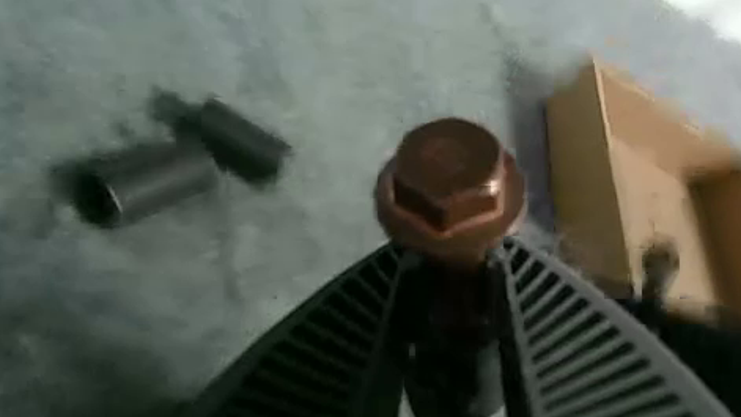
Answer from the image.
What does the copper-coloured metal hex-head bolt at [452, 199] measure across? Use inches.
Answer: Probably around 0.8 in.
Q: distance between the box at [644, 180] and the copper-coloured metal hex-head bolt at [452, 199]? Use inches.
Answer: My estimate is 12.6 in.
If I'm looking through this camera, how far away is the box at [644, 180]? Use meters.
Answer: Around 0.404 m.
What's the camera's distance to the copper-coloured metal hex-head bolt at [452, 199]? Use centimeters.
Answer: It's roughly 10.1 cm from the lens.
